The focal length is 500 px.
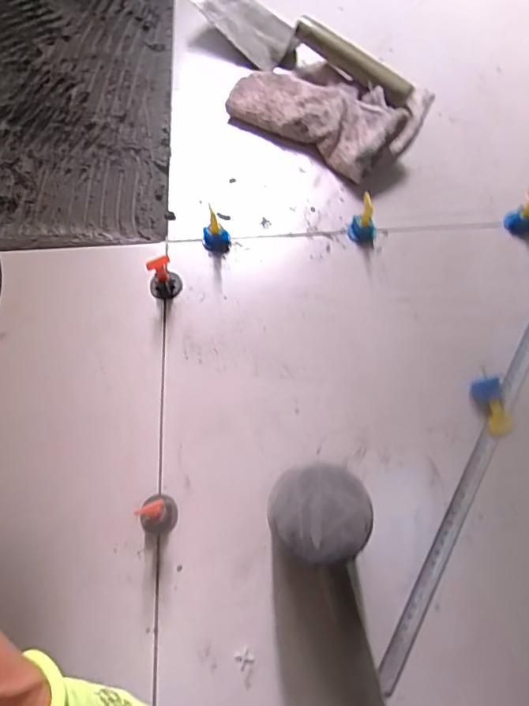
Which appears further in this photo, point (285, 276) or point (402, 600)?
point (285, 276)

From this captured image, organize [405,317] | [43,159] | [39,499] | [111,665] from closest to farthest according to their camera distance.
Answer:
[111,665], [39,499], [405,317], [43,159]

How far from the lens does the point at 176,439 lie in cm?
49.9

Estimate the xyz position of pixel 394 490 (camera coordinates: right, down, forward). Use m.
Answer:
(0.122, 0.128, 0.468)

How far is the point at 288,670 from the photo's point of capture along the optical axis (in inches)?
16.11

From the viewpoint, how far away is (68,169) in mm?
653

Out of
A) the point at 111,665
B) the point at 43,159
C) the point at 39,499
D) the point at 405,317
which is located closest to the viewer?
the point at 111,665

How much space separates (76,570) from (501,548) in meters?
0.379

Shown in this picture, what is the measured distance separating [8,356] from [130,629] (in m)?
0.304

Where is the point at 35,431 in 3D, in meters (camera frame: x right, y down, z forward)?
(-0.235, 0.081, 0.513)

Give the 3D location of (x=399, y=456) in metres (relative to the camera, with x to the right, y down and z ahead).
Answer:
(0.130, 0.100, 0.482)

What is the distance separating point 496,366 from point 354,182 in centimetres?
26.9

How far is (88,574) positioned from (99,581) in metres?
0.012

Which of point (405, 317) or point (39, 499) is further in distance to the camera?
point (405, 317)

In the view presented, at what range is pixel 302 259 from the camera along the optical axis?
0.574 meters

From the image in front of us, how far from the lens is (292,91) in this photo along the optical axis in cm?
63.5

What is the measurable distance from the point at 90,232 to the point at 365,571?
1.556ft

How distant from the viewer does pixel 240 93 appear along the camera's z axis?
0.643 m

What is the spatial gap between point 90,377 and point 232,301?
6.82 inches

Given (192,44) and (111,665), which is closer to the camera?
(111,665)

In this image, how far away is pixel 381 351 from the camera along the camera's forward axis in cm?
52.3

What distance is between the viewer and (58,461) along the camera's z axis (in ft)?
1.644

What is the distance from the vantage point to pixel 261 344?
1.746ft
